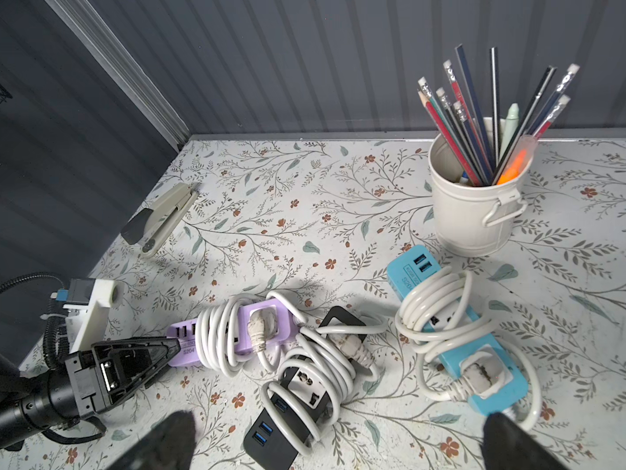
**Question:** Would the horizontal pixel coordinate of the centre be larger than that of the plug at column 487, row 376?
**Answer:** no

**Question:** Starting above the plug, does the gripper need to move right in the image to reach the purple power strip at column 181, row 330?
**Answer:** no

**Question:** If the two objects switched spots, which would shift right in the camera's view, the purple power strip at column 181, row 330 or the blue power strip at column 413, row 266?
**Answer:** the purple power strip

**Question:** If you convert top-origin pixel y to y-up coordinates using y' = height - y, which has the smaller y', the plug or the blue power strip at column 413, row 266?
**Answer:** the plug

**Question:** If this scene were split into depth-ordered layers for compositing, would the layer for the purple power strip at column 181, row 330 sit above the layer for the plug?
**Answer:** no

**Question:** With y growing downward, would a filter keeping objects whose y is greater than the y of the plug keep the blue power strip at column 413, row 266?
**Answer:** no

